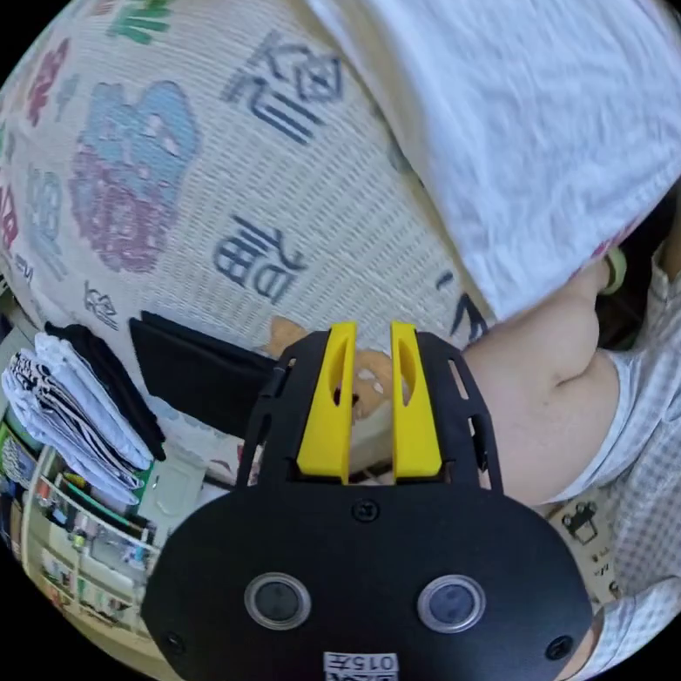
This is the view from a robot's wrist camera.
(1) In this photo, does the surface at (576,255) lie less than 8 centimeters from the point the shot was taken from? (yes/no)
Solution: No.
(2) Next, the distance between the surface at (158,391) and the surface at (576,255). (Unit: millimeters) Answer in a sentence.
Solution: The actual distance between the surface at (158,391) and the surface at (576,255) is close to 664 millimeters.
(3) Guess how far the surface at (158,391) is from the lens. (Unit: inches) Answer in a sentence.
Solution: From where the picture was taken, the surface at (158,391) is about 14.5 inches away.
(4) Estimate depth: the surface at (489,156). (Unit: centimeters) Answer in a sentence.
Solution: Looking through the camera, the surface at (489,156) is about 14.7 centimeters away.
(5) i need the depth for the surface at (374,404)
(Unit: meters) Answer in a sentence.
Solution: From the viewpoint of this photo, the surface at (374,404) is 0.372 meters away.
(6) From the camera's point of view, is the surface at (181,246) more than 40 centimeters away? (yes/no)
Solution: No.
